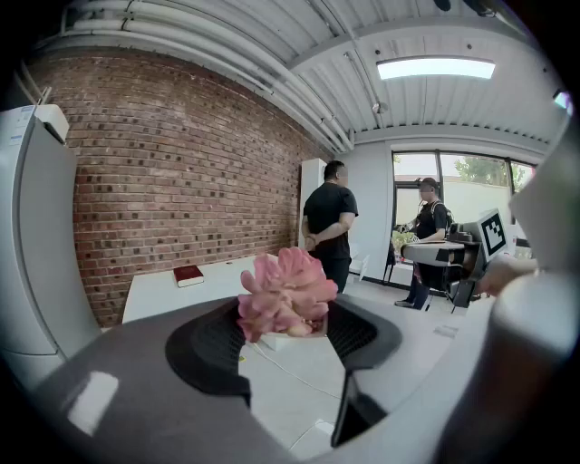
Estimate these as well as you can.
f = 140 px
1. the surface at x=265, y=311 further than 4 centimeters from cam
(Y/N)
Y
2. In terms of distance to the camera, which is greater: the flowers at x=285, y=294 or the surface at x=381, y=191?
surface at x=381, y=191
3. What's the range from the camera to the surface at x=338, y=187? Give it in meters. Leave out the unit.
1.031
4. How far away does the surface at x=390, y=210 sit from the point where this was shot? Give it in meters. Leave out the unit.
2.174
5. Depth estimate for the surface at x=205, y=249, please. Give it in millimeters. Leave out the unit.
1008
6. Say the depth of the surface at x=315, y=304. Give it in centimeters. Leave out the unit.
7.7
